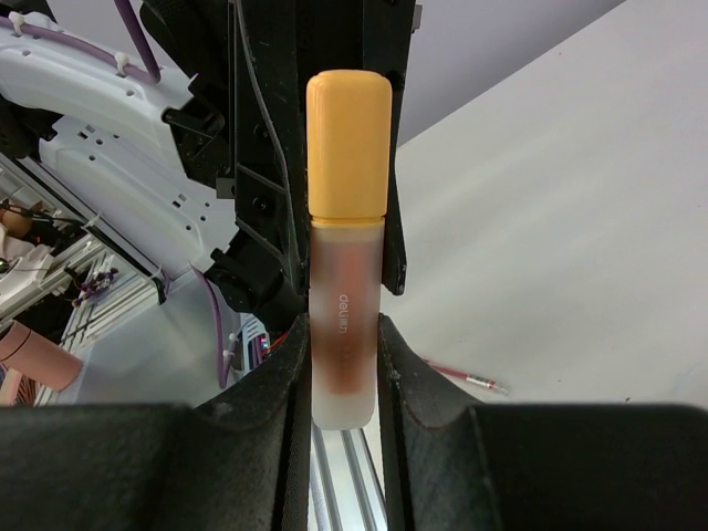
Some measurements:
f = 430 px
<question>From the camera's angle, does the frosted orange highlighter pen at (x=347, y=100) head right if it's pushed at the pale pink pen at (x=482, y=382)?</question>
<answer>yes</answer>
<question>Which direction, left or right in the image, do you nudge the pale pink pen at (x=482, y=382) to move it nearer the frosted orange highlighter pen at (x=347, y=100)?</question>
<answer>left</answer>
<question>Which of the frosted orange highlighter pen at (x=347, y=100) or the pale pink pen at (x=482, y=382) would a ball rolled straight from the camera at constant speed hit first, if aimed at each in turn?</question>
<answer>the frosted orange highlighter pen</answer>
